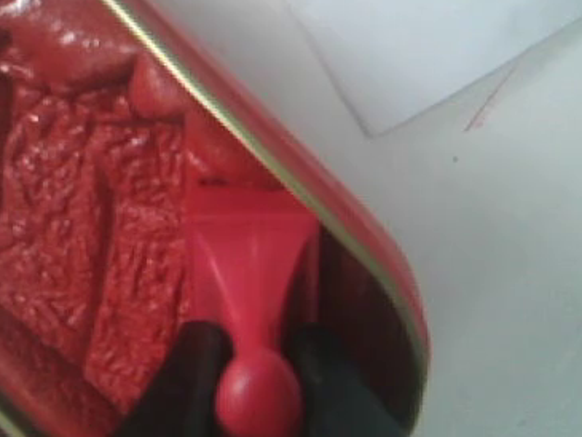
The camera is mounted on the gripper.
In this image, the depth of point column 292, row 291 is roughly 0.108 meters.
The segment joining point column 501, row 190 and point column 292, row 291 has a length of 0.087 meters.
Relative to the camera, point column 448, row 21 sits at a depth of 0.171 meters.
